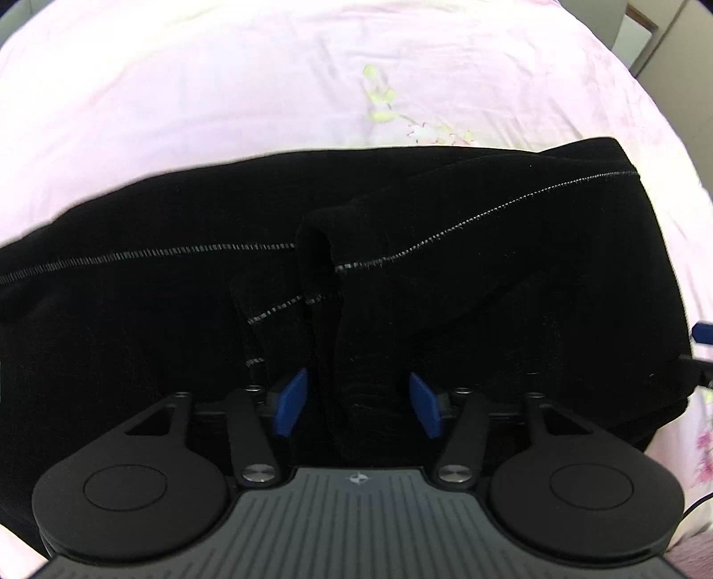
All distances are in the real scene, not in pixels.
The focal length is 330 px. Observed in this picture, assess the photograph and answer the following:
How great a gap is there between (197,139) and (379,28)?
0.251m

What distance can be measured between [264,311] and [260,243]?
0.033 m

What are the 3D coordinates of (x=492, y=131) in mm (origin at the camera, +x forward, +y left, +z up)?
(250, -118, 147)

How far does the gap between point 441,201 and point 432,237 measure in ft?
0.067

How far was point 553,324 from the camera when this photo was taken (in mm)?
159

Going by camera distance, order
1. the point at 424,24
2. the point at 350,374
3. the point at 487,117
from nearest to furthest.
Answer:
the point at 350,374 < the point at 487,117 < the point at 424,24

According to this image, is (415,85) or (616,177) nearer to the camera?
(616,177)

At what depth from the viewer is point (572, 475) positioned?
0.170ft

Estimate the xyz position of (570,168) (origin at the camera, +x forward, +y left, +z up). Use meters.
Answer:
(0.161, -0.129, 0.079)

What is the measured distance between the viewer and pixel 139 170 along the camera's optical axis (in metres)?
0.200

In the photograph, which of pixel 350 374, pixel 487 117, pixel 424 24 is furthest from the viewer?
pixel 424 24

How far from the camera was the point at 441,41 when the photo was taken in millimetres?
294

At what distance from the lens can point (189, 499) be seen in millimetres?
49

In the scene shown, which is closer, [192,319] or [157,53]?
[192,319]

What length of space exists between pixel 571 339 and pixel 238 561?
18.5 cm

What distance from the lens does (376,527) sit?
0.048m

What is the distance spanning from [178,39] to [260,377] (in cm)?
41.0

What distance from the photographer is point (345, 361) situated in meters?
0.141

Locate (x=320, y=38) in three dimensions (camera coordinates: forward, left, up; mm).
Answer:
(272, 41, 276)

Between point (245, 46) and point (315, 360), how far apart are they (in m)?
0.330

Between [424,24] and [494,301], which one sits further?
[424,24]

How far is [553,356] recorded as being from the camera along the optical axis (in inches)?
6.20

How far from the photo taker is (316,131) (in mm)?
221
